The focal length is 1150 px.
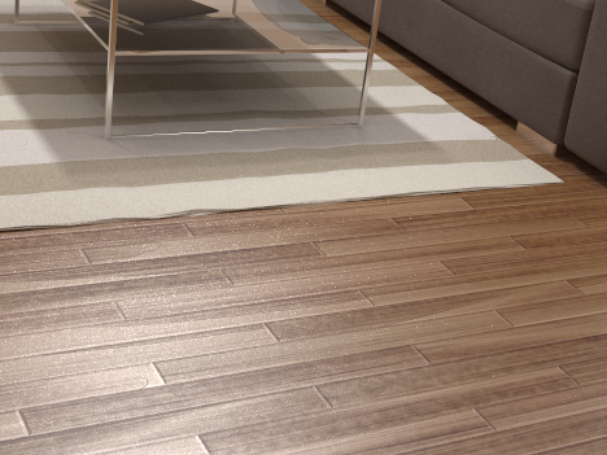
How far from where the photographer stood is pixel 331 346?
252 centimetres

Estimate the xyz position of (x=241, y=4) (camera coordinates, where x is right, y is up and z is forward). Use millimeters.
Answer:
(-207, 759, 3938)

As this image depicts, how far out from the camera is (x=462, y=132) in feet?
12.7

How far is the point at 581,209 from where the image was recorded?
11.1 feet

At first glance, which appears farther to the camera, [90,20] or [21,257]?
[90,20]

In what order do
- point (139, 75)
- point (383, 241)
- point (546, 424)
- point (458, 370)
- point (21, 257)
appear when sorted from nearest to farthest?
point (546, 424)
point (458, 370)
point (21, 257)
point (383, 241)
point (139, 75)

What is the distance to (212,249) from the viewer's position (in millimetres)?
2872

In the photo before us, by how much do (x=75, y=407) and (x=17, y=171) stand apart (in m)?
1.08

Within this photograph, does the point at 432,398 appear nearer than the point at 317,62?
Yes

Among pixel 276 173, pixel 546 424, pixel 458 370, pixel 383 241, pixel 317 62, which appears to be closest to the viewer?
pixel 546 424

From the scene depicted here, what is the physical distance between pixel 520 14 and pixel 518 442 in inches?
76.2

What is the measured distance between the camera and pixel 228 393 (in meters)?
2.32

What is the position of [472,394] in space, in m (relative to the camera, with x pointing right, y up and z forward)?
(0.36, -0.35, 2.41)

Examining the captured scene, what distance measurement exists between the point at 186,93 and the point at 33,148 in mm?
701

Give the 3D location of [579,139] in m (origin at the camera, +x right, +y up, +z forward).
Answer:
(0.88, 0.28, 3.61)

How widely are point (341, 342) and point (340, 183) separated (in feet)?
2.86

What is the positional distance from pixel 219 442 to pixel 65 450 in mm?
276

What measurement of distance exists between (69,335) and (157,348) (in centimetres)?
18

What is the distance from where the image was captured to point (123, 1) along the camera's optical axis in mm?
3701

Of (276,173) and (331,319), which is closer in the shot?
(331,319)

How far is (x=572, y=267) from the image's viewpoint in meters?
3.03

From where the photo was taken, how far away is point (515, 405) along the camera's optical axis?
2395mm

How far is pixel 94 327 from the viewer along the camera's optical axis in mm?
2485
